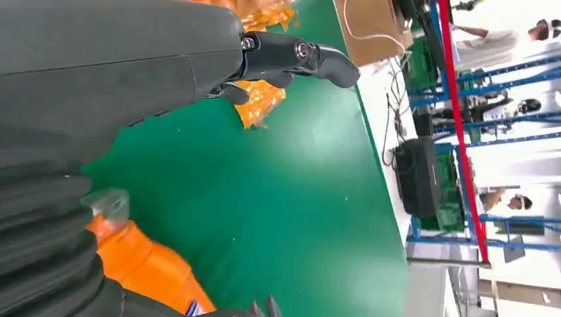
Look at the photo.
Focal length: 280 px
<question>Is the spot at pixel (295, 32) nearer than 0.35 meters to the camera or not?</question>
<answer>No.</answer>
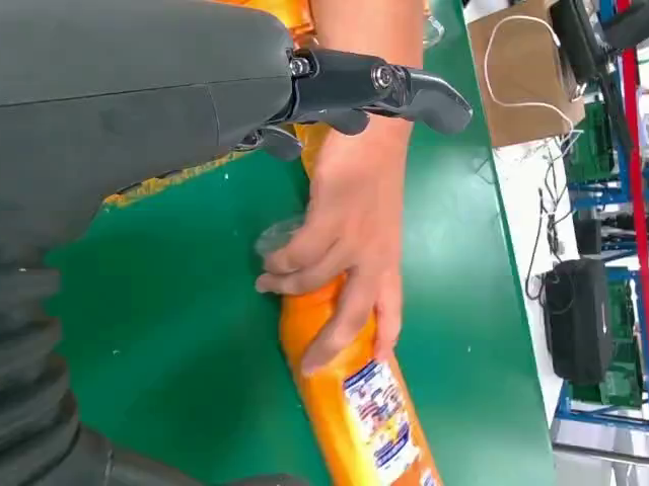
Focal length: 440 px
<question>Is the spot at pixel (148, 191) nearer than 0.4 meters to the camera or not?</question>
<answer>Yes.</answer>
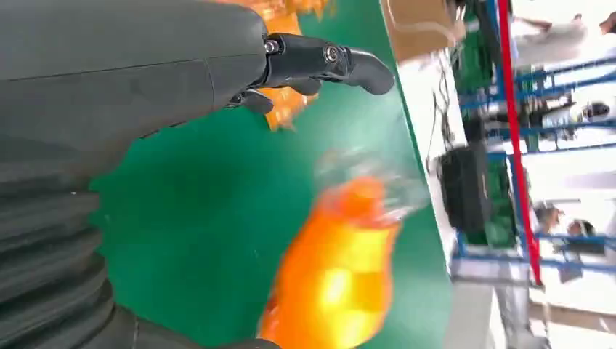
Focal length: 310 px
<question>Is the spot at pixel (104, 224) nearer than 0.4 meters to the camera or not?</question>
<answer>Yes.</answer>
